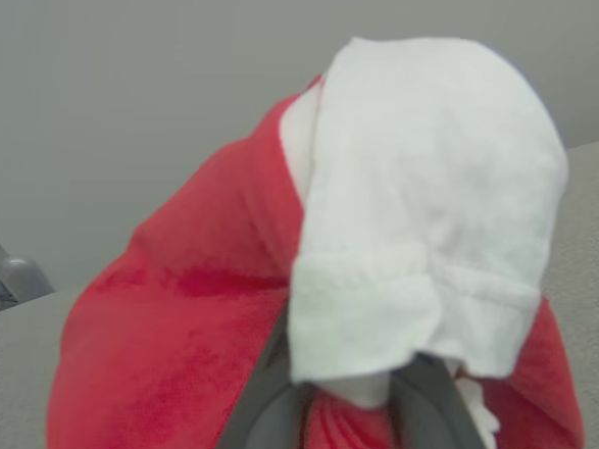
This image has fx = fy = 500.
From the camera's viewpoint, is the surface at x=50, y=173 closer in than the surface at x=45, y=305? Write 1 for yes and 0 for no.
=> 0
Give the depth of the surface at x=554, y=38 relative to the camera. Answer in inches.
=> 23.5 in
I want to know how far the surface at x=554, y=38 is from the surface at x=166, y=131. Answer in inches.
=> 18.7 in
